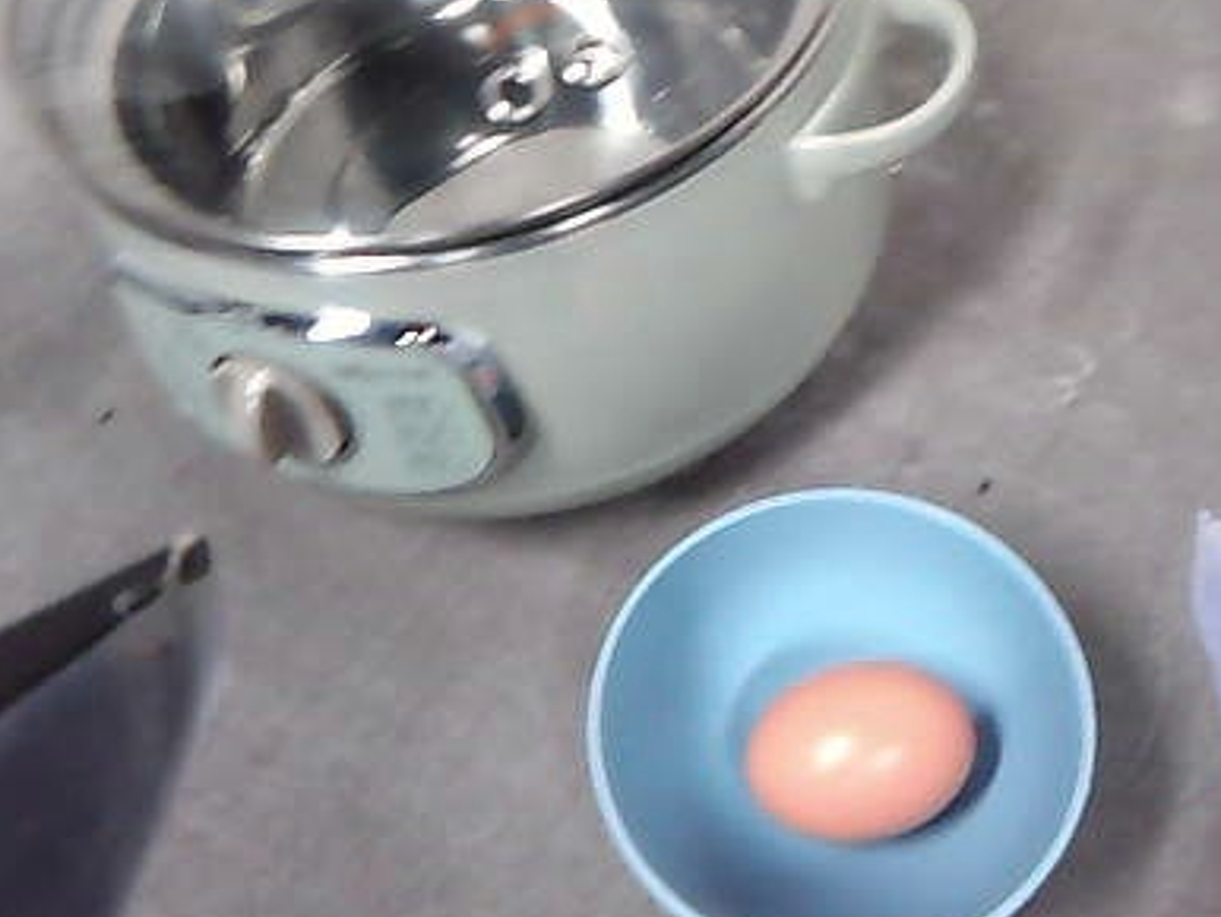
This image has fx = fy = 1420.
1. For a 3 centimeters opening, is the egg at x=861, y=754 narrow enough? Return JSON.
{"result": false}
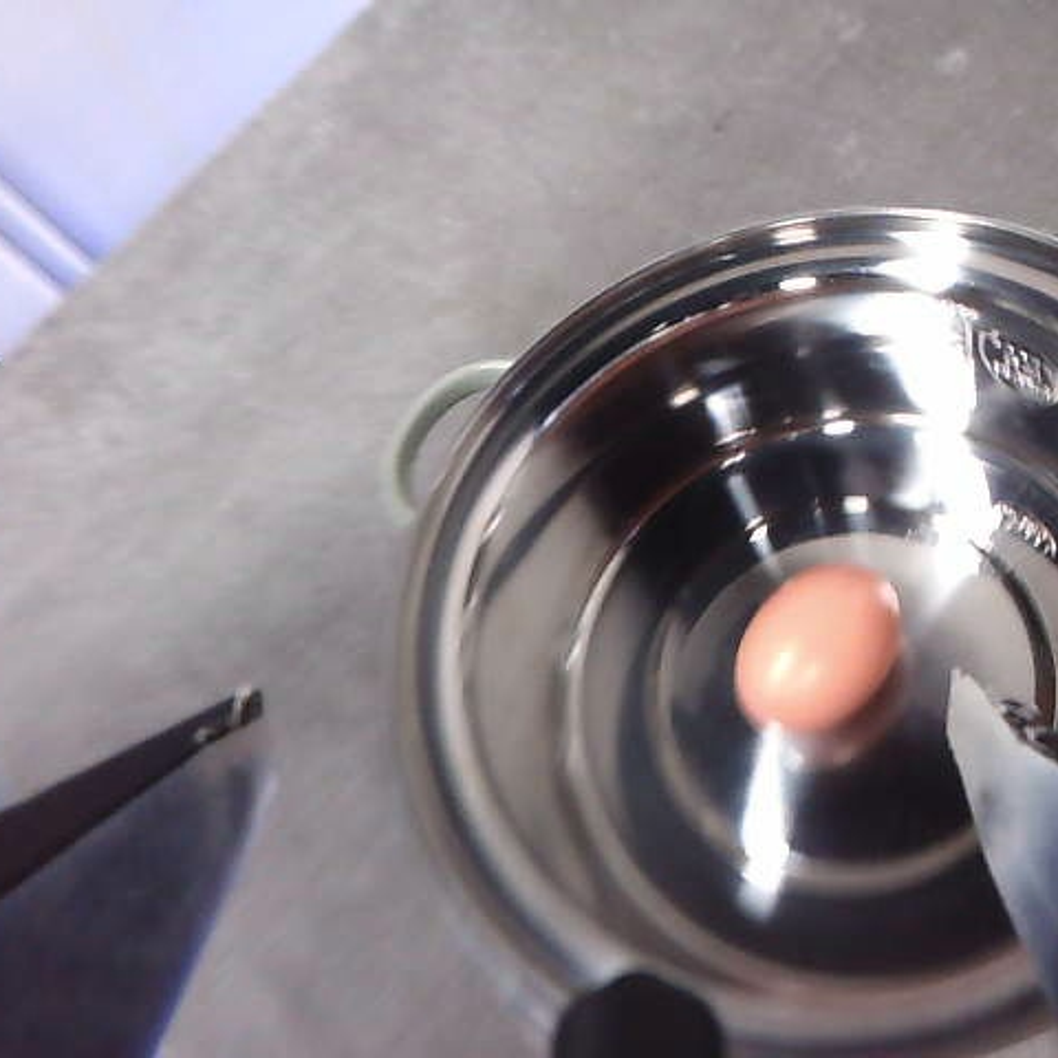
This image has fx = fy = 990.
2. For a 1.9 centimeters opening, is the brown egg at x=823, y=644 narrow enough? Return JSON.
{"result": false}
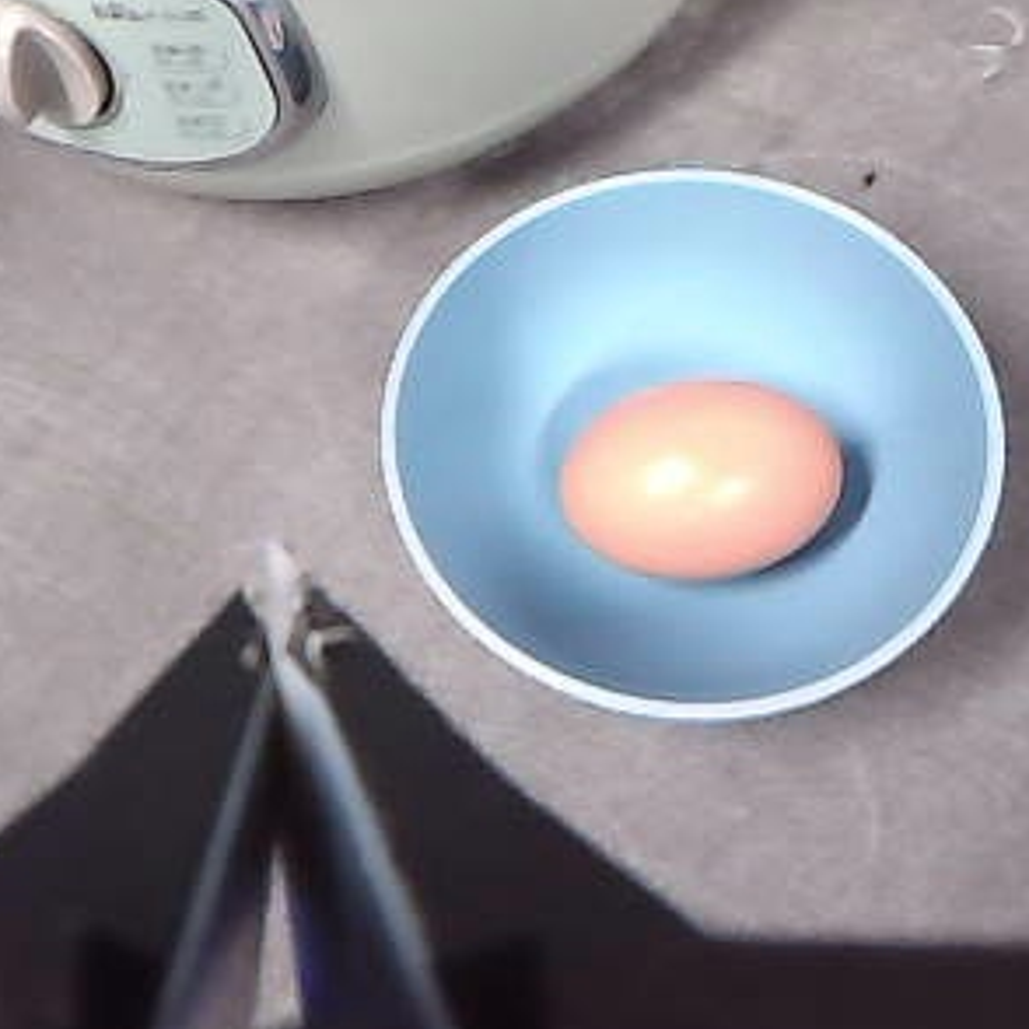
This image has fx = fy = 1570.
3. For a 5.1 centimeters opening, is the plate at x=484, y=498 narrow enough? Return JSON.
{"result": false}
